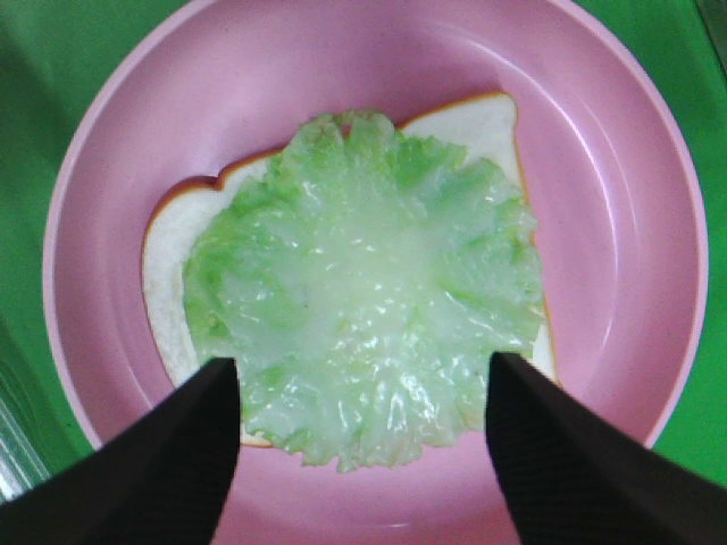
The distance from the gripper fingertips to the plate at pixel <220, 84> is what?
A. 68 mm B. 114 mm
B. 114 mm
